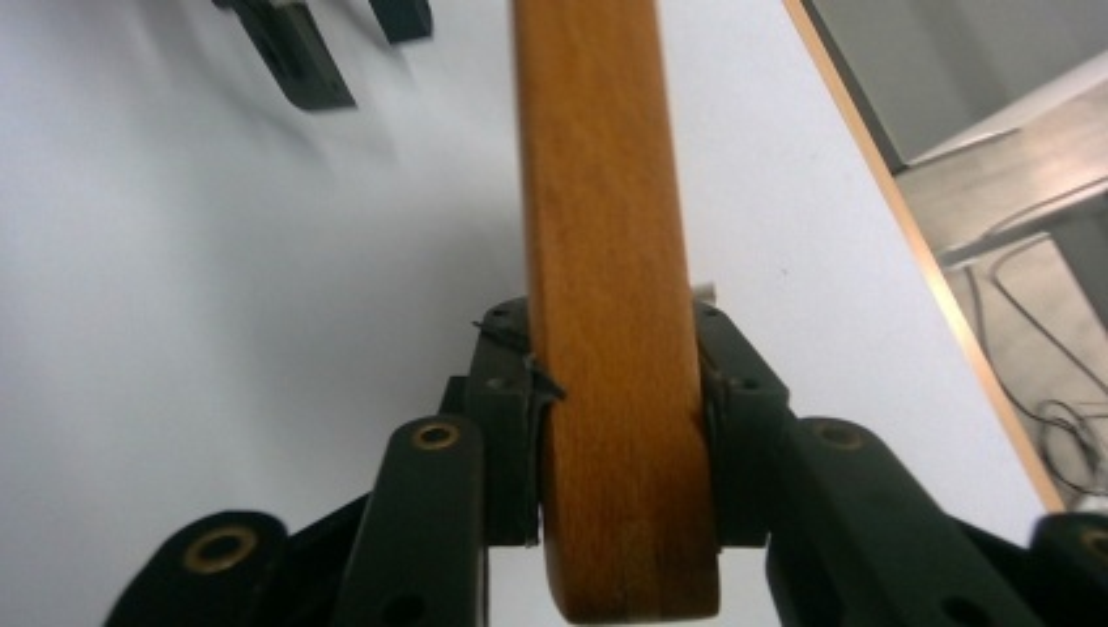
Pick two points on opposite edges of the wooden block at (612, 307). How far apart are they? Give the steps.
Real span ≈ 2.4 cm
Edges: (531, 314), (690, 302)
Apparent span = √((690 - 531)² + (314 - 302)²) = 159 px
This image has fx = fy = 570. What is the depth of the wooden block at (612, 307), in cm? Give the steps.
Depth = focal length × real span / apparent span = 570 × 2.4 / 159 = 8.6 cm
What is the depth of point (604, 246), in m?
0.087
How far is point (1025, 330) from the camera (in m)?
1.666
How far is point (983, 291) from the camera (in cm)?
162.9
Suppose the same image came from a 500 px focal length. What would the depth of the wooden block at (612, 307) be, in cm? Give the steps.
Depth = focal length × real span / apparent span = 500 × 2.4 / 159 = 7.5 cm
